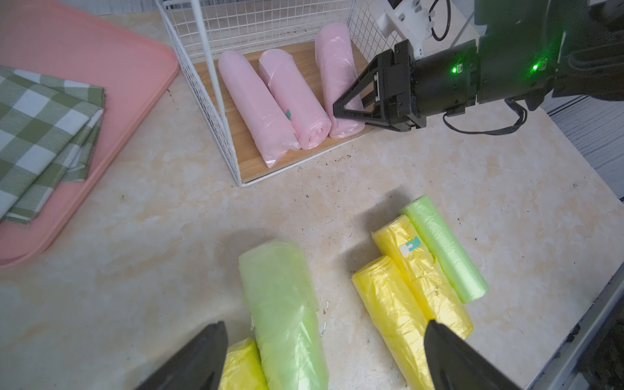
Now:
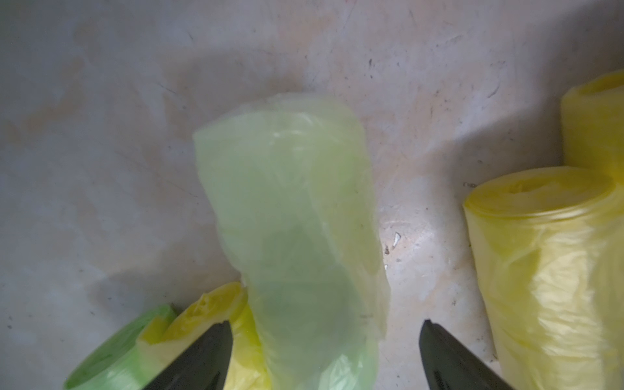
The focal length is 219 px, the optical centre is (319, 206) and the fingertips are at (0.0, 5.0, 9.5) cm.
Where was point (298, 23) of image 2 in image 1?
[274, 219]
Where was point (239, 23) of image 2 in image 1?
[252, 220]
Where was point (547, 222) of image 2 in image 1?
[371, 271]
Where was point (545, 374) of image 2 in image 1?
[405, 349]
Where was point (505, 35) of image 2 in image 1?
[347, 218]
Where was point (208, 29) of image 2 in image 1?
[239, 223]
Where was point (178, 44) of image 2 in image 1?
[226, 228]
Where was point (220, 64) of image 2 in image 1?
[242, 234]
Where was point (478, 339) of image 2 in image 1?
[391, 367]
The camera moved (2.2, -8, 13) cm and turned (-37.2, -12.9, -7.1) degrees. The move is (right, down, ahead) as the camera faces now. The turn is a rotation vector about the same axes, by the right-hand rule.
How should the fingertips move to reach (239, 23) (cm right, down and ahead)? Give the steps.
In image 1: (252, 220)
Lens distortion: small
Corrected for the turn = (252, 220) rotated by (37.2, 12.9, 7.1) degrees = (306, 56)
Shift in x = 306 - 239 = 67 px
Pixels from centre = 306 - 319 = -13 px
Depth = (focal length * move right - pixels from centre * move ahead) / shift = (219 * 2.2 - (-13) * 13) / 67 = (481.8 - (-169)) / 67 = 650.8 / 67 = 9.7 cm
Right of the camera ≈ -3.6 cm
Down from the camera ≈ -7.6 cm
Offset = (right, down, depth) - fingertips = (-3.6, -7.6, 9.7) - (0.0, 5.0, 9.5) = (-3.6, -12.6, 0.2) cm
Would closing now pinch that exact spot? no
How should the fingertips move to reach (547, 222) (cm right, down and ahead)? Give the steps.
In image 1: (371, 271)
Lens distortion: small
Corrected for the turn = (371, 271) rotated by (37.2, 12.9, 7.1) degrees = (430, 133)
Shift in x = 430 - 547 = -117 px
Pixels from centre = 430 - 319 = 111 px
Depth = (focal length * move right - pixels from centre * move ahead) / shift = (219 * 2.2 - 111 * 13) / (-117) = (481.8 - 1443) / (-117) = -961.2 / (-117) = 8.2 cm
Right of the camera = (x - centre x) * depth / focal length = (547 - 319) * 8.2 / 219 = 8.5 cm
Down from the camera = (y - centre y) * depth / focal length = (222 - 206) * 8.2 / 219 = 0.6 cm
Offset = (right, down, depth) - fingertips = (8.5, 0.6, 8.2) - (0.0, 5.0, 9.5) = (8.5, -4.4, -1.3) cm
Would closing now pinch that exact spot? no
